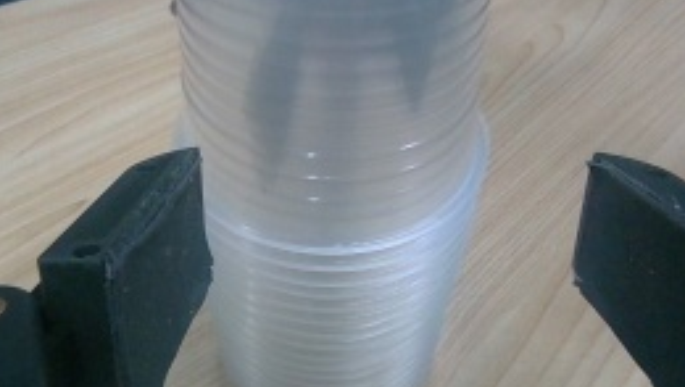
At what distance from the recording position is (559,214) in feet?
0.79

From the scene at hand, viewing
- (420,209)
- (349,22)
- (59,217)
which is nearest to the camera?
(349,22)

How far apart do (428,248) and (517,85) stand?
0.21m

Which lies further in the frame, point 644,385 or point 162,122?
point 162,122

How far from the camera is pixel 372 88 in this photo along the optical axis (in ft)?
0.30

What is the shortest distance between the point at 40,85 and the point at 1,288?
0.855 ft

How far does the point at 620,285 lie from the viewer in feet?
0.30

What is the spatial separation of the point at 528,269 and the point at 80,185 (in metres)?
0.19

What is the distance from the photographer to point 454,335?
19.9 centimetres

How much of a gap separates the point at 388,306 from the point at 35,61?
27.1 cm

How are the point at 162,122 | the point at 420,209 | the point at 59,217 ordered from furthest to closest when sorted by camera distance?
the point at 162,122, the point at 59,217, the point at 420,209

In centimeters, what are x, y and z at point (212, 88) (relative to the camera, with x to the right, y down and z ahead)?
(-2.3, -1.9, 10.0)

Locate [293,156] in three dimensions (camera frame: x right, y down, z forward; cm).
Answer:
(-0.8, -0.6, 9.9)

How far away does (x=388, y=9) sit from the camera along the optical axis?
84 mm

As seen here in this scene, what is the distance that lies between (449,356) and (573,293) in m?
0.06

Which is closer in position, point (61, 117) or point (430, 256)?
point (430, 256)

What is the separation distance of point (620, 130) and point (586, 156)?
0.102 ft

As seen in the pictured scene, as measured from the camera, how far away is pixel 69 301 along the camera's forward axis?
67 mm

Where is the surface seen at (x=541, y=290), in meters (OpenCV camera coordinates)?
(0.073, 0.036, 0.213)

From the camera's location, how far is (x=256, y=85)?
0.09 metres

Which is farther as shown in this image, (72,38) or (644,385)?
(72,38)

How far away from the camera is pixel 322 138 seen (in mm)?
97

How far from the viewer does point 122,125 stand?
0.27 meters
